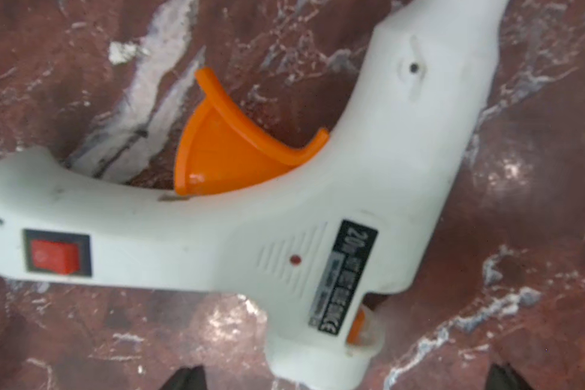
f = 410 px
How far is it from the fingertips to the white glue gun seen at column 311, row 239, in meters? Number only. 0.033
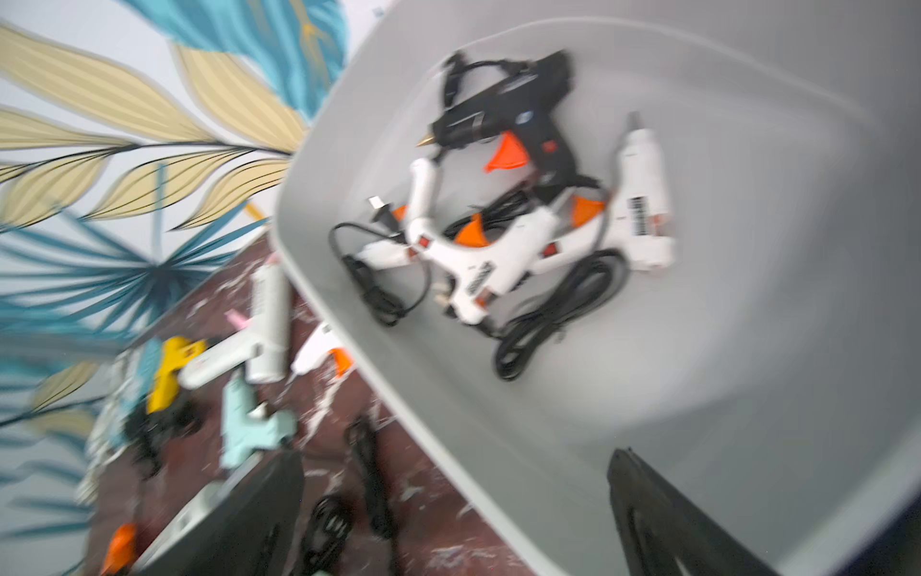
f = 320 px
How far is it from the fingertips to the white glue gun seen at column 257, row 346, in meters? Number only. 0.382
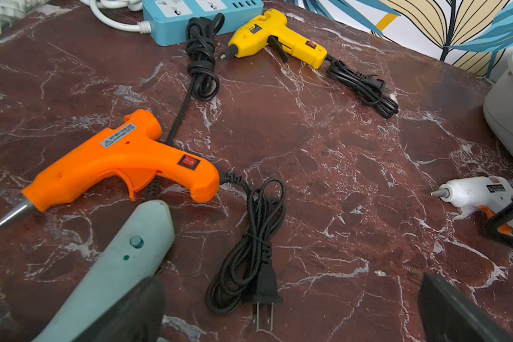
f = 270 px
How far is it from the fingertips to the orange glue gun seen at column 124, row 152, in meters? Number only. 0.183
